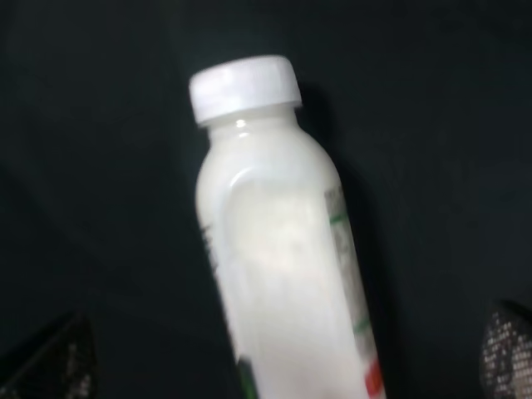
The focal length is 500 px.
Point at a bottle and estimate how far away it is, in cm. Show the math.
Position in the image: (279, 248)
Edges: (208, 252), (349, 220)
Apparent span = √((349 − 208)² + (252 − 220)²) = 145 px
Real span ≈ 4.9 cm
Distance from the camera = focal length × real span ÷ apparent span = 500 × 4.9 ÷ 145 = 16.9 cm
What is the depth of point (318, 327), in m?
0.168
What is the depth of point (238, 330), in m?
0.170
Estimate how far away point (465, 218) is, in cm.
20.3
